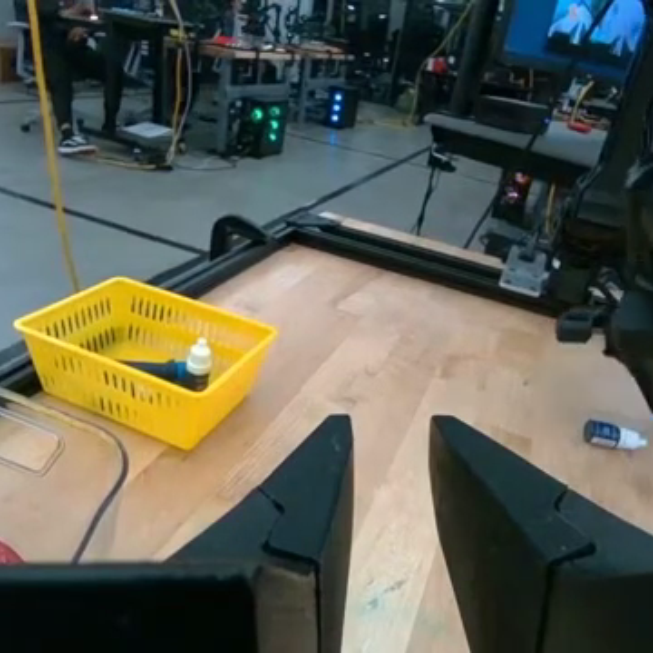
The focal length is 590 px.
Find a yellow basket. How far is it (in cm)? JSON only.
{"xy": [122, 320], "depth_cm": 48.7}
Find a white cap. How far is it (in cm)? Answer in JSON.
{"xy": [198, 363], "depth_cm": 42.7}
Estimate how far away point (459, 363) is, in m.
0.573
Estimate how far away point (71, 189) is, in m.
3.408
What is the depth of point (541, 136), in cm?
113.5
